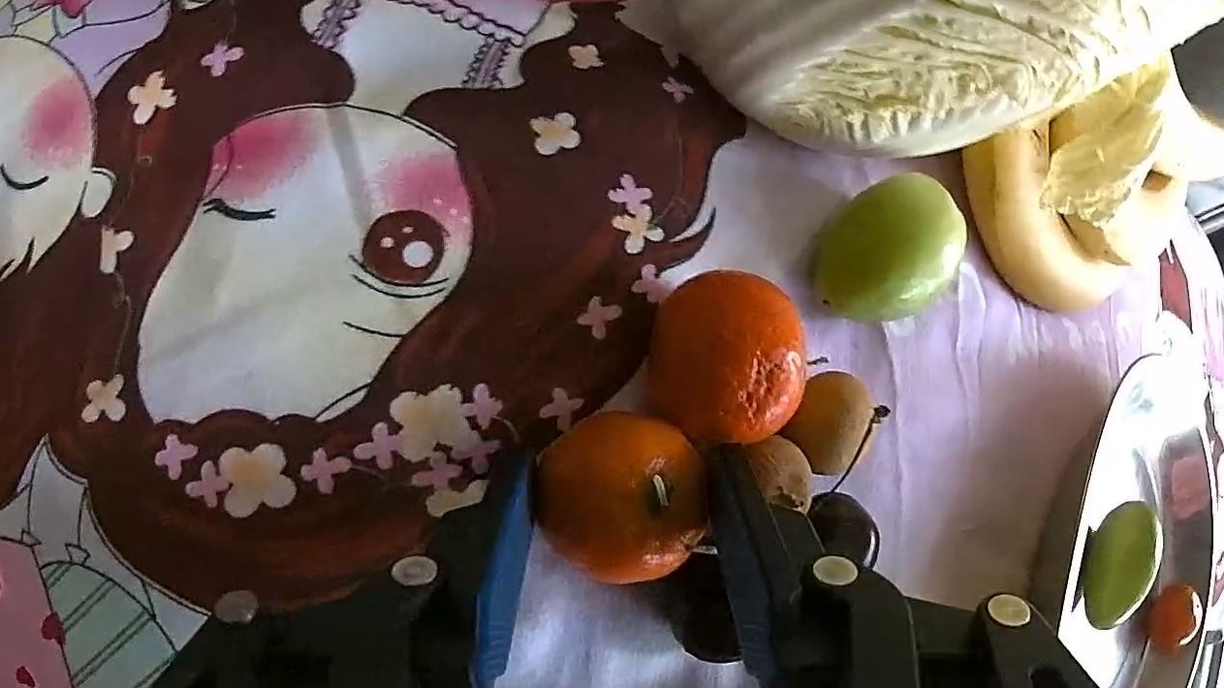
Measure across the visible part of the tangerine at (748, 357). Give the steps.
Actual span ≈ 3.4 cm
Edges: (649, 357), (804, 357)
Span in pixels = 804 − 649 = 155 px
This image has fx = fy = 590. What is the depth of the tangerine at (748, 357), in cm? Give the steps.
Depth = focal length × actual span ÷ span in pixels = 590 × 3.4 ÷ 155 = 12.9 cm
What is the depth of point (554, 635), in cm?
11.8
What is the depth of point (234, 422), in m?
0.108
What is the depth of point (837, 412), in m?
0.140
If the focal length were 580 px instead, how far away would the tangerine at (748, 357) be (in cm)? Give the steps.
Depth = focal length × actual span ÷ span in pixels = 580 × 3.4 ÷ 155 = 12.7 cm
